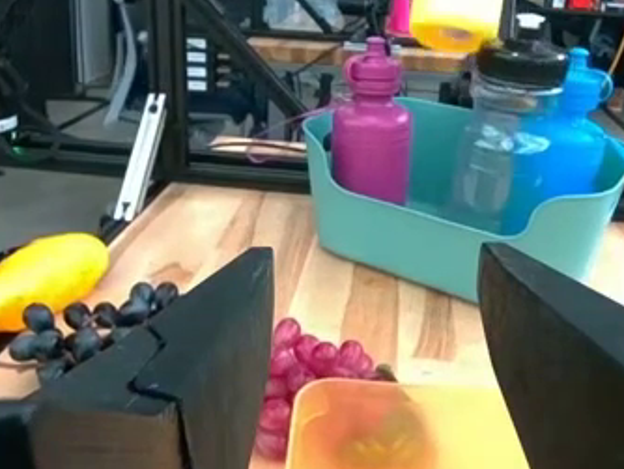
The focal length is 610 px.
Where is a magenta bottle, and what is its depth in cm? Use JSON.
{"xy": [374, 122], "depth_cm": 52.5}
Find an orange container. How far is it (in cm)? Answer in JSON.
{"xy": [402, 449], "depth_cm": 31.8}
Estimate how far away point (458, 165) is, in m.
0.529
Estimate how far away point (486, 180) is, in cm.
50.7
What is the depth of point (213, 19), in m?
0.658
